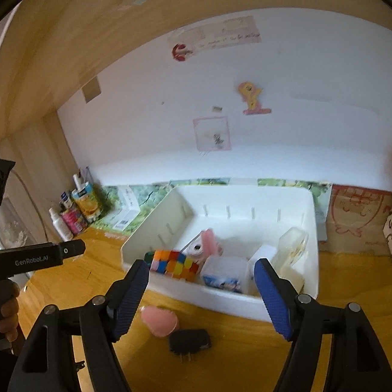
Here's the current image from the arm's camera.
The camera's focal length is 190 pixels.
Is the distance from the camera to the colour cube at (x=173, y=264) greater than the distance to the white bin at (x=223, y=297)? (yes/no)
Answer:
yes
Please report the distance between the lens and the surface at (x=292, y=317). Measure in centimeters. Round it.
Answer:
about 6 cm
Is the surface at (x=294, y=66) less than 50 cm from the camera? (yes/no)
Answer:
yes
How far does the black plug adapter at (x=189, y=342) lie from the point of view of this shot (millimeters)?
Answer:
about 193 mm
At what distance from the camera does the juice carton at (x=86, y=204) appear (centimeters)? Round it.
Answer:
about 56 cm
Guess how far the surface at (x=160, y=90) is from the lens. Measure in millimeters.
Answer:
about 337 mm
